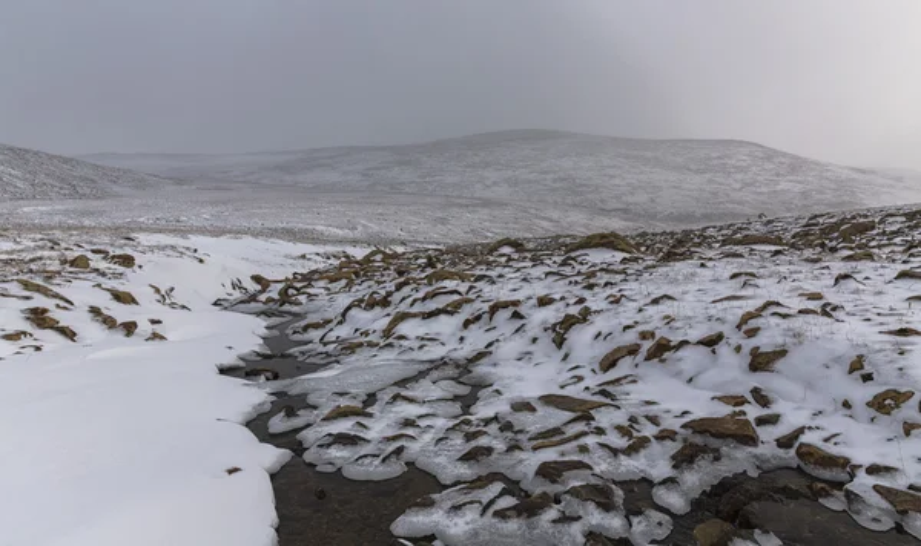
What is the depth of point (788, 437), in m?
5.96
